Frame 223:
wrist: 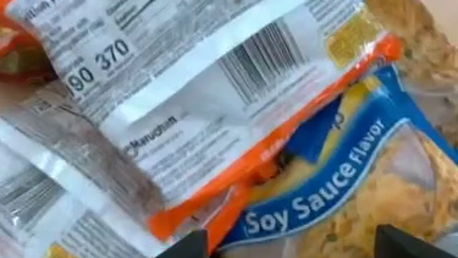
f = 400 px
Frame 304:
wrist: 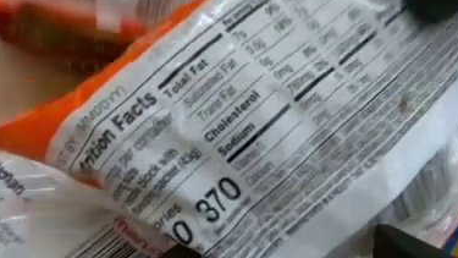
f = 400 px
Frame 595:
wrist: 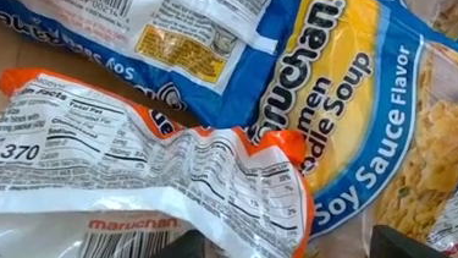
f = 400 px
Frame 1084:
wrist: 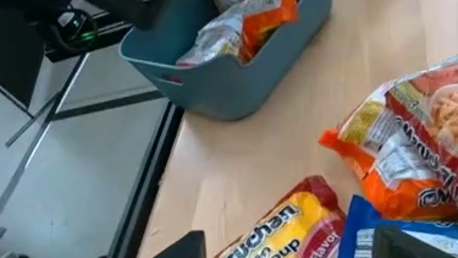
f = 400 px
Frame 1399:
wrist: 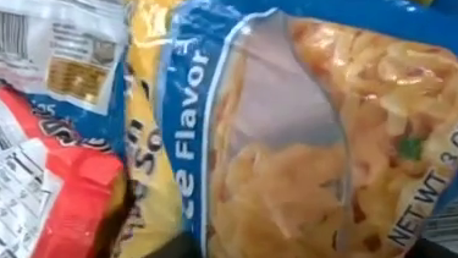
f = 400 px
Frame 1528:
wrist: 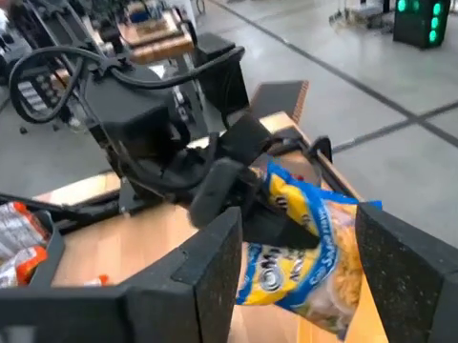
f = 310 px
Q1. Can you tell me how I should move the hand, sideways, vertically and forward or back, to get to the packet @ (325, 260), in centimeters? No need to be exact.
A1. 4 cm right, 11 cm down, 13 cm forward

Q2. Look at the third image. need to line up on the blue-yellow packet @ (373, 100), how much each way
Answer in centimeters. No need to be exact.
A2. 4 cm right, 3 cm up

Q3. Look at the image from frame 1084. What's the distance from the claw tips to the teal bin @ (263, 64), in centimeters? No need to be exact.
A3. 26 cm

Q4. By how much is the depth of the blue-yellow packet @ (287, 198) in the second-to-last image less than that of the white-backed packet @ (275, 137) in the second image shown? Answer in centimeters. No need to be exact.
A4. 2 cm

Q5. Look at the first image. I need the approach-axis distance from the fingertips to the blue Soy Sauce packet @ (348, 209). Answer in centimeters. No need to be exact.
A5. 7 cm

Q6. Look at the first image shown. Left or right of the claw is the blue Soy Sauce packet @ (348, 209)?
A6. Right

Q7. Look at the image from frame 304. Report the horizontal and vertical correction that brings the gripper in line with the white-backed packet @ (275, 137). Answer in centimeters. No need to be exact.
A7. 0 cm left, 3 cm up

